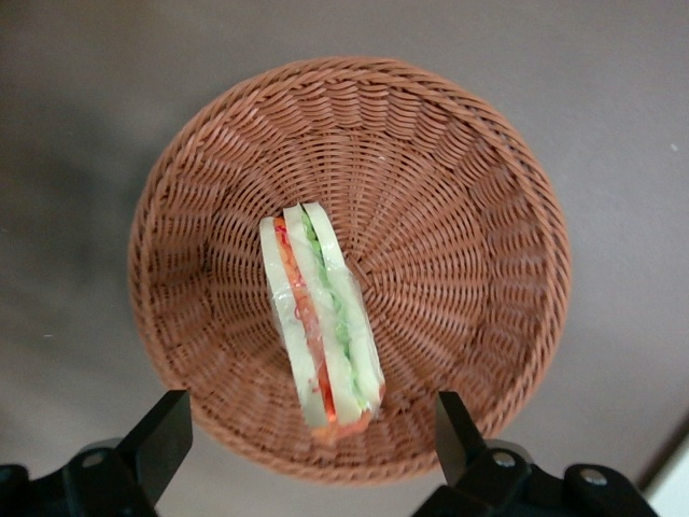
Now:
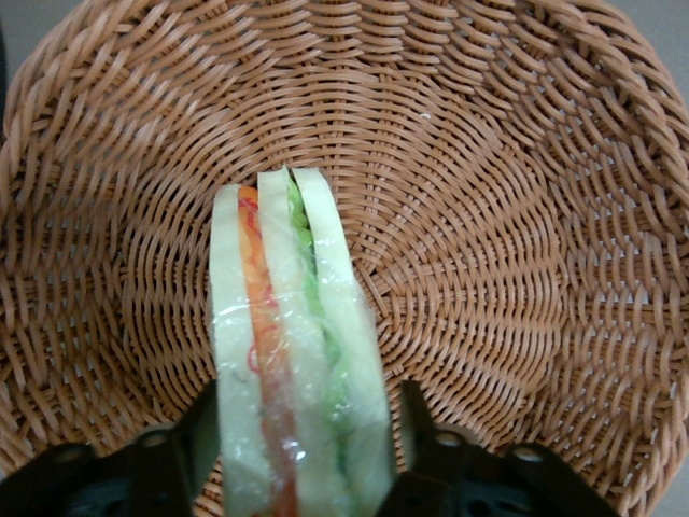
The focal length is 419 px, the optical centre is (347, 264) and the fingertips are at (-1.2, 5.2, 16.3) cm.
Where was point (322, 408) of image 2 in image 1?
[334, 331]
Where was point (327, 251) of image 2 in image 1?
[329, 252]
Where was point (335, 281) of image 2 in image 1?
[334, 268]
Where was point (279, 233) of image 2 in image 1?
[300, 244]
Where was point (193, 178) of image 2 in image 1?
[244, 214]
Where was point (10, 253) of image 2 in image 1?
[154, 272]
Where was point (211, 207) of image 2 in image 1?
[257, 231]
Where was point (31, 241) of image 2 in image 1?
[162, 264]
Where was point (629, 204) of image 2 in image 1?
[509, 204]
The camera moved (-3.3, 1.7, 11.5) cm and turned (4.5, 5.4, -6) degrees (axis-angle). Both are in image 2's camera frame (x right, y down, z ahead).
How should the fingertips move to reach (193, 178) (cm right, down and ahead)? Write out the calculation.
Same point in image 1: (244, 214)
Lens distortion: small
Corrected for the turn = (244, 214) rotated by (-4.5, -5.4, 6) degrees = (206, 233)
Disparity in y = 233 − 178 = 55 px
Pixels from centre = 233 − 264 = -31 px
Depth = (focal length × move down − pixels from centre × move ahead) ÷ disparity = (419 × 1.7 − (-31) × 11.5) ÷ 55 = (712.3 − (-356.5)) ÷ 55 = 1068.8 ÷ 55 = 19.4 cm
Right of the camera = (x − centre x) × depth ÷ focal length = (193 − 347) × 19.4 ÷ 419 = -7.1 cm
Down from the camera = (y − centre y) × depth ÷ focal length = (178 − 264) × 19.4 ÷ 419 = -4.0 cm
From the fingertips = (right, down, depth) − fingertips = (-7.1, -4.0, 19.4) − (-1.2, 5.2, 16.3) = (-5.9, -9.2, 3.1) cm
Between the fingers? no
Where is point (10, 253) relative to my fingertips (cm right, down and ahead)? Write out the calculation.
Same point in image 1: (154, 272)
Lens distortion: small
Corrected for the turn = (154, 272) rotated by (-4.5, -5.4, 6) degrees = (102, 283)
Disparity in x = 102 − 10 = 92 px
Pixels from centre = 102 − 347 = -245 px
Depth = (focal length × move right − pixels from centre × move ahead) ÷ disparity = (419 × (-3.3) − (-245) × 11.5) ÷ 92 = (-1382.7 − (-2817.5)) ÷ 92 = 1434.8 ÷ 92 = 15.6 cm
Right of the camera ≈ -12.7 cm
Down from the camera ≈ -0.4 cm
From the fingertips = (right, down, depth) − fingertips = (-12.7, -0.4, 15.6) − (-1.2, 5.2, 16.3) = (-11.5, -5.6, -0.7) cm
Between the fingers? no
